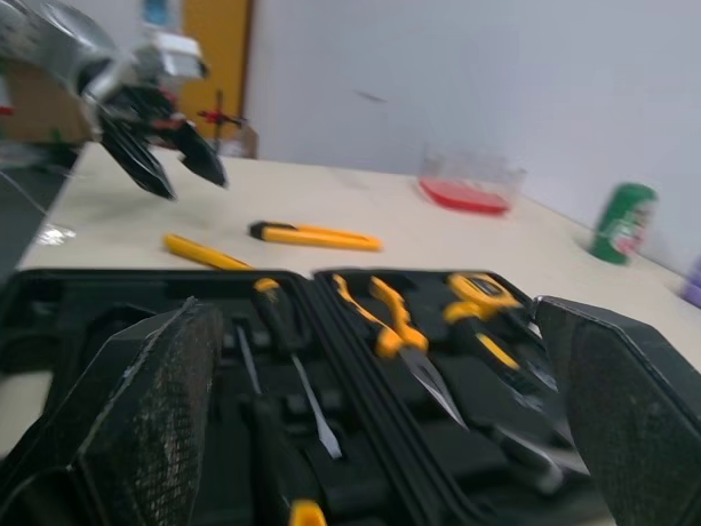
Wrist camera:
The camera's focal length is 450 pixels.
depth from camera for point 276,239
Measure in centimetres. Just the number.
46.6
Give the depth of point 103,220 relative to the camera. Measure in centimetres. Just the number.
43.0
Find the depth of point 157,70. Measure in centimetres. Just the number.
36.9
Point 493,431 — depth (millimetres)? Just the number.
234
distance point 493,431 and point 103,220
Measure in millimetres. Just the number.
392
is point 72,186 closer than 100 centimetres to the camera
yes
